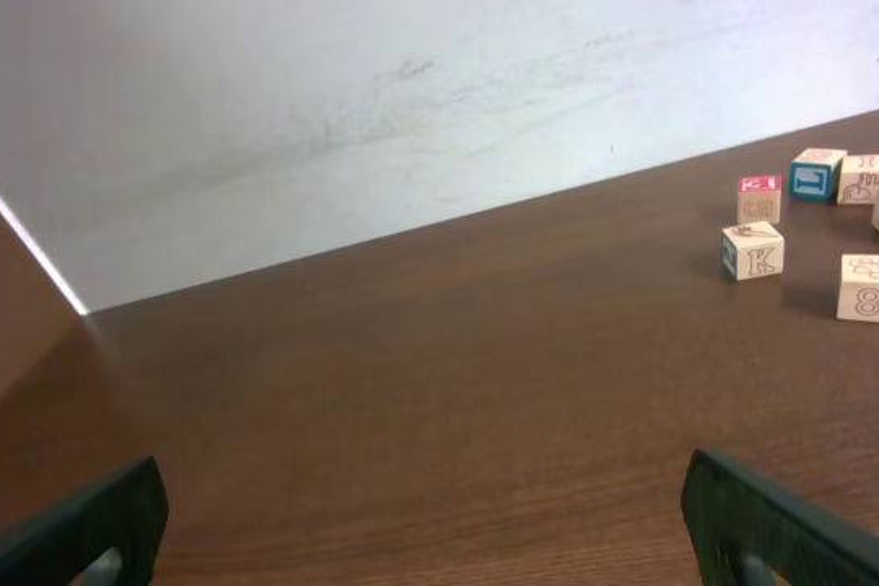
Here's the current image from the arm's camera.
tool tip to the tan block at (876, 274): 33.9 centimetres
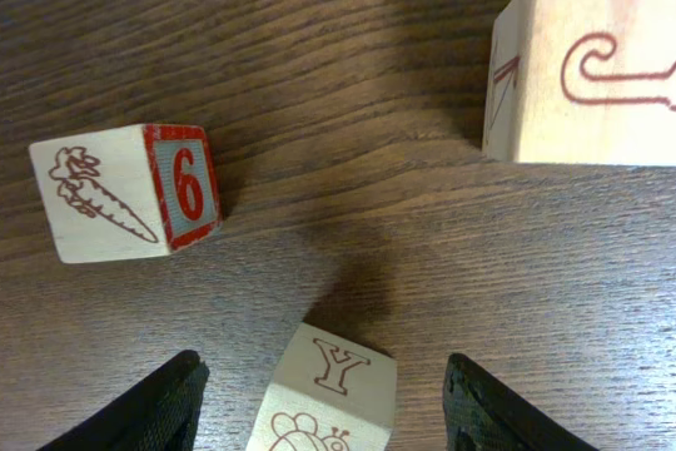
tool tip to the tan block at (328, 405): 0.7 centimetres
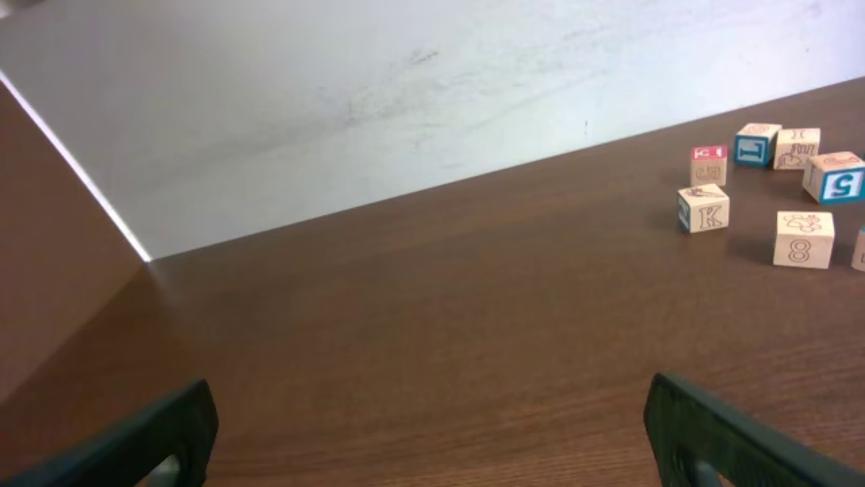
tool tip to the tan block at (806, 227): 33.9 centimetres
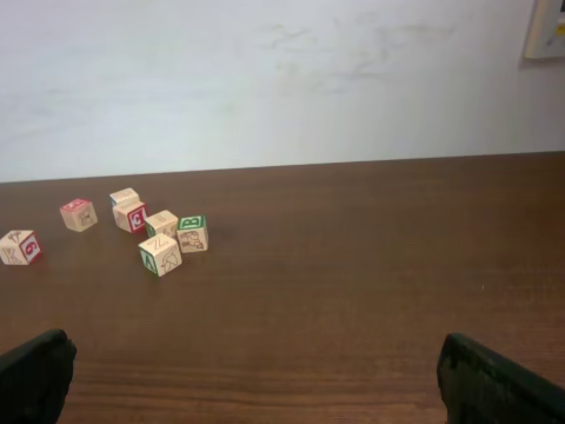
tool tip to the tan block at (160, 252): 31.1 centimetres
